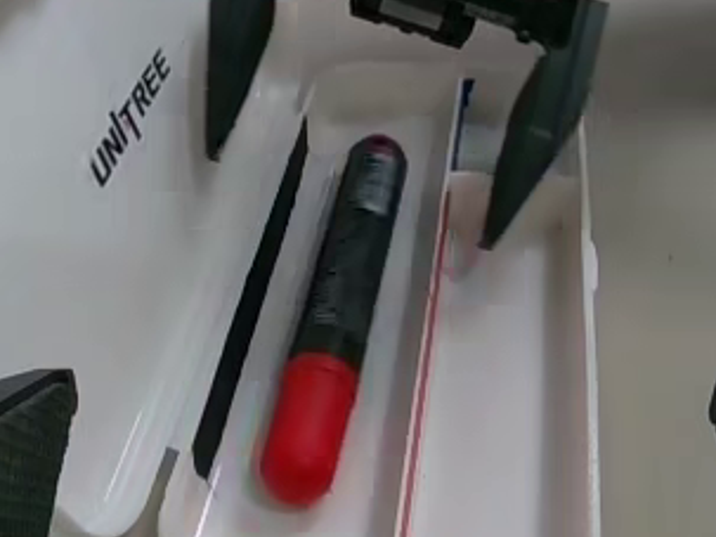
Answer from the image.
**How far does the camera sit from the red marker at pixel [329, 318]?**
approx. 22.9cm

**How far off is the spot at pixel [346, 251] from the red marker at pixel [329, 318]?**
approx. 2.4cm

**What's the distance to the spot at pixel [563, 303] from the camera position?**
approx. 24.1cm

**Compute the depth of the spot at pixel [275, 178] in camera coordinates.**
approx. 28.5cm

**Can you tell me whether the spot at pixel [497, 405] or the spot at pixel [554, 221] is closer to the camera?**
the spot at pixel [497, 405]

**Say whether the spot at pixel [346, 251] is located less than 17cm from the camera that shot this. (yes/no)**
no

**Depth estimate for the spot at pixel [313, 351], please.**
approx. 22.3cm

